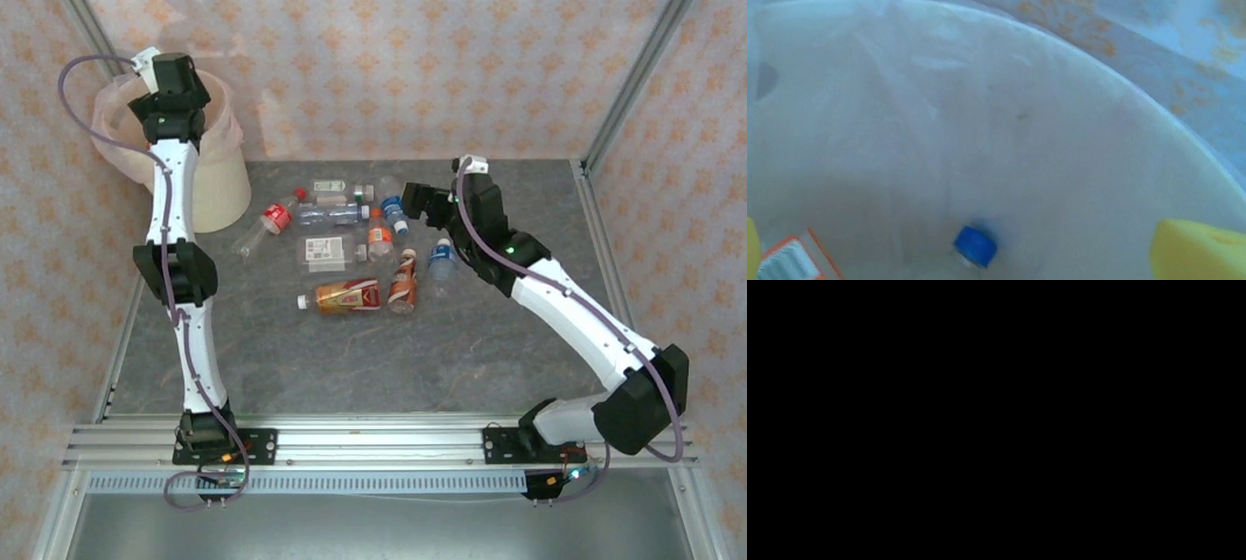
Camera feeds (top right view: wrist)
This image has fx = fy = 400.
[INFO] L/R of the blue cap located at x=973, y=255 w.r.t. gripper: Right.
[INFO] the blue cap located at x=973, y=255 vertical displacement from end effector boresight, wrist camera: Down 5.9 inches.
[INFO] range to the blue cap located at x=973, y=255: 10.7 inches.
